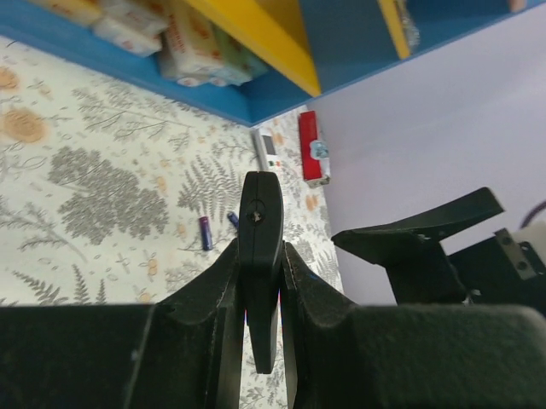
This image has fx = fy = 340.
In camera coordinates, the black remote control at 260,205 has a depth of 10.2 cm.
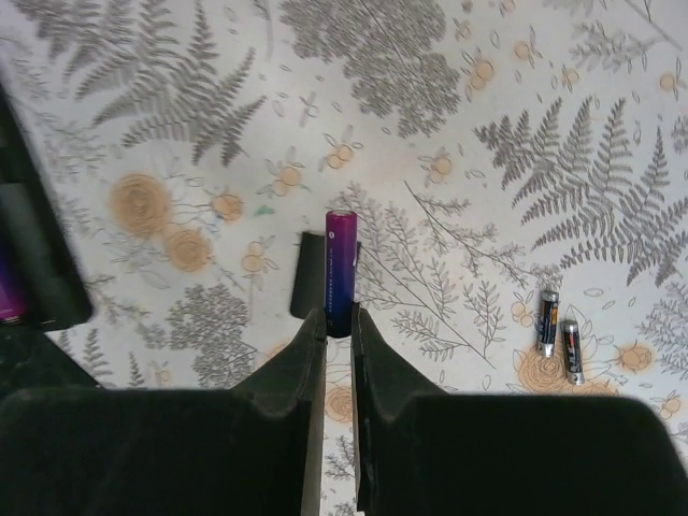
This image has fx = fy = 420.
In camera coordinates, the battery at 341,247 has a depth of 13.2 cm.
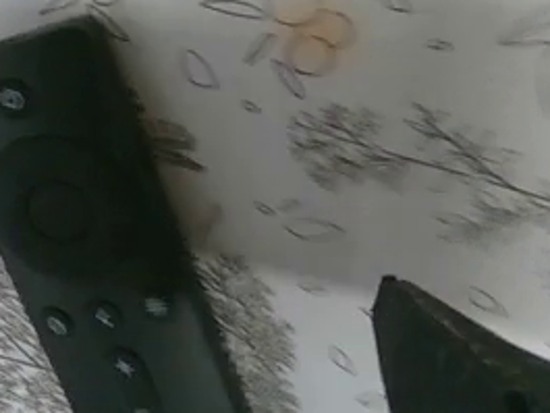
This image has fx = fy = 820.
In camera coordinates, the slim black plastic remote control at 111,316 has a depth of 17.0 cm.
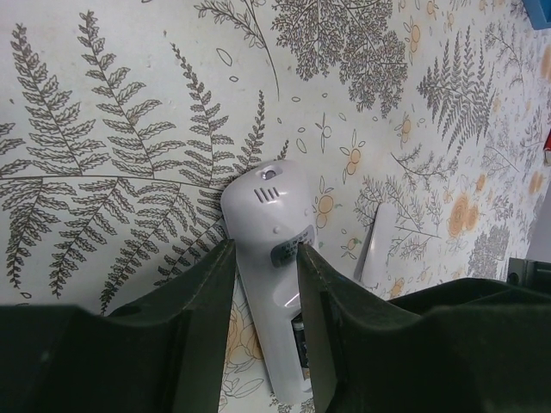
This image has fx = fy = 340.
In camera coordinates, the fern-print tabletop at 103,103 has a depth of 11.1 cm.
